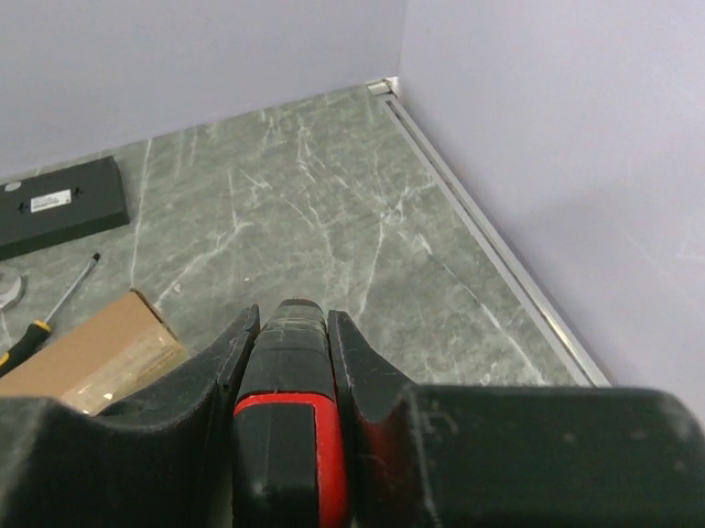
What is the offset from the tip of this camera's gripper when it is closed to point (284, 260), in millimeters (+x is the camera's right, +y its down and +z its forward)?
(-60, -22, 391)

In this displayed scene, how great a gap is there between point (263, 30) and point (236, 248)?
28.5cm

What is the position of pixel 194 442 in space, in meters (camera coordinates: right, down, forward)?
(-0.023, 0.026, 0.067)

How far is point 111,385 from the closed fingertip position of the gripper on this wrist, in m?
0.18

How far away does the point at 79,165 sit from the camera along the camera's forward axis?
574 mm

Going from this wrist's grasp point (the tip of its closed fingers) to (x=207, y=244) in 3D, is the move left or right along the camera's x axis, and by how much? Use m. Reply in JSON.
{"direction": "left", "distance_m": 0.152}

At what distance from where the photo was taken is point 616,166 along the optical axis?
0.43m

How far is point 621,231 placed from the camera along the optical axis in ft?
1.48

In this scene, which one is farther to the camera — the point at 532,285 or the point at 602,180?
the point at 532,285

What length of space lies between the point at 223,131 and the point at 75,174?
199 millimetres

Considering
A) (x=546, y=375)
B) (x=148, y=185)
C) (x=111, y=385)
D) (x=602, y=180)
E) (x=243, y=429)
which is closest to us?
(x=243, y=429)

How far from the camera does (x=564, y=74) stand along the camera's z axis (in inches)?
17.72

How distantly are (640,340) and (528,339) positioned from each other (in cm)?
9.8

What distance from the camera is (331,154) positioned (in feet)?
2.09

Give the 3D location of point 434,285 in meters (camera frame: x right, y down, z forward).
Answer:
(0.088, 0.023, 0.532)

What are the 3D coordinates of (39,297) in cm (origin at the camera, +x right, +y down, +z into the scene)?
(-34.4, 3.7, 49.6)

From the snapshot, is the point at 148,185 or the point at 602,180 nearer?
the point at 602,180

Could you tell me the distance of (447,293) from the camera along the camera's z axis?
1.729ft

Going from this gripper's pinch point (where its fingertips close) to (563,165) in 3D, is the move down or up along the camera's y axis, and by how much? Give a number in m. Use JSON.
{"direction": "up", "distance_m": 0.115}

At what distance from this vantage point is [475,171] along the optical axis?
62.9cm

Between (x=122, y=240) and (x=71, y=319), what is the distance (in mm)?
109

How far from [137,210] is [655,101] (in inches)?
21.03

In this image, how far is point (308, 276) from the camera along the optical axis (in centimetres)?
53.0

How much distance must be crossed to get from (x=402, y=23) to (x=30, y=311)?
23.72 inches

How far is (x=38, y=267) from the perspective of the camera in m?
0.52

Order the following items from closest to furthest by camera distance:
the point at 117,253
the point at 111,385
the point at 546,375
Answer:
the point at 111,385 < the point at 546,375 < the point at 117,253

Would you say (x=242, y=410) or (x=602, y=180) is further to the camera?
(x=602, y=180)
